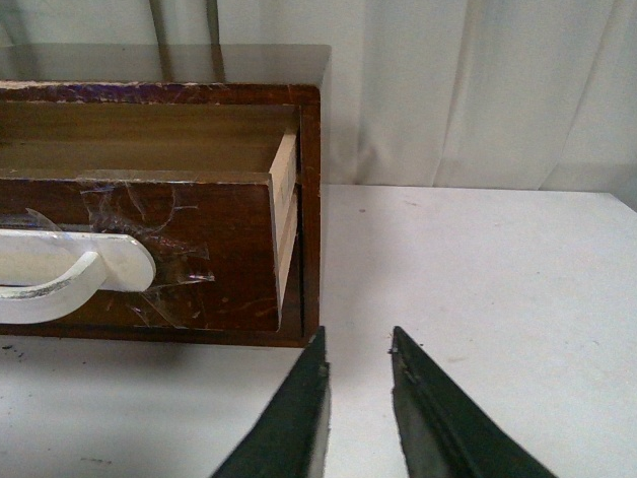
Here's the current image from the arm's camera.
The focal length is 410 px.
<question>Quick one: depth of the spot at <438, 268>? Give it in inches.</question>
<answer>18.4 in</answer>
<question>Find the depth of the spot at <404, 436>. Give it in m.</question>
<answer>0.090 m</answer>
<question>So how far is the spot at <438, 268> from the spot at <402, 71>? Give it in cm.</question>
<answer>28.1 cm</answer>
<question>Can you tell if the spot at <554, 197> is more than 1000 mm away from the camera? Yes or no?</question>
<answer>no</answer>
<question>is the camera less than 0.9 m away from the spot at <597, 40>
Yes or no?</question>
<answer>yes</answer>
